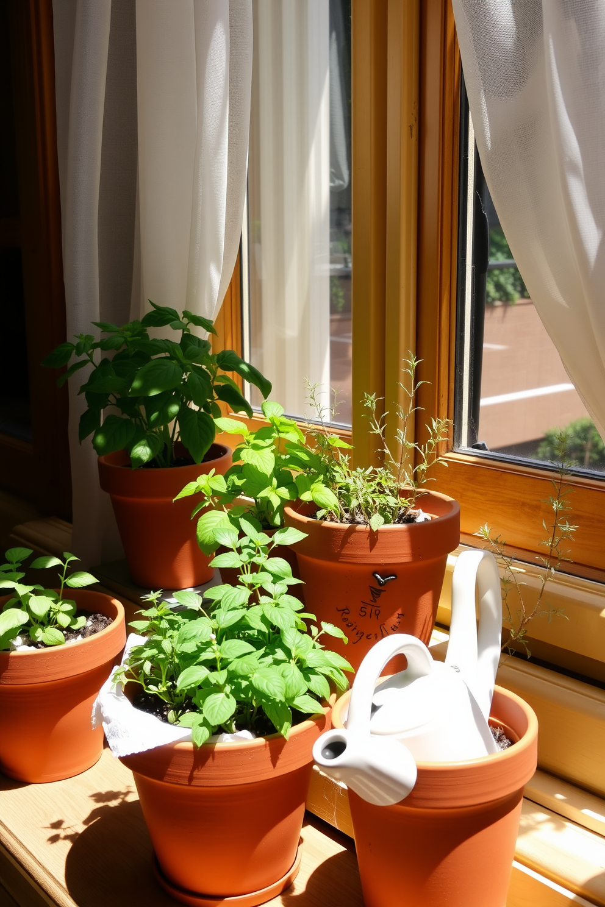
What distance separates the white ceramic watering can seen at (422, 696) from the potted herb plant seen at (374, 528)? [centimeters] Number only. 19.6
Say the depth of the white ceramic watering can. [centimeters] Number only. 97.9
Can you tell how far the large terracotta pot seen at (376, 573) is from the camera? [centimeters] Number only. 114.6
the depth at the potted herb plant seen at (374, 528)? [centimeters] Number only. 112.6
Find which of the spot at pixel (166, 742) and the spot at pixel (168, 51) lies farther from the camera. spot at pixel (168, 51)
